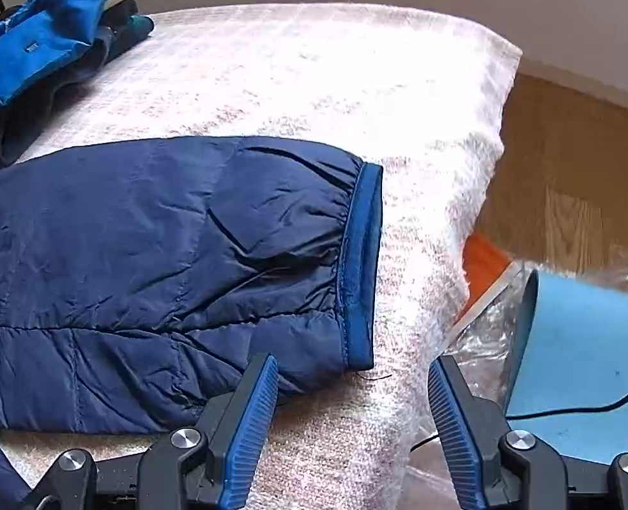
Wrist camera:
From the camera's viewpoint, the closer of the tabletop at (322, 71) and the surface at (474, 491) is the surface at (474, 491).
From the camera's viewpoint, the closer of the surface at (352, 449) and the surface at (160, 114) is the surface at (352, 449).
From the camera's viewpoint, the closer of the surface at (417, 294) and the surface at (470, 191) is the surface at (417, 294).
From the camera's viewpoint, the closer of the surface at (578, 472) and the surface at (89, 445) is the surface at (578, 472).
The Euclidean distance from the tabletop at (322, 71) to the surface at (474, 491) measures 34.3 cm.
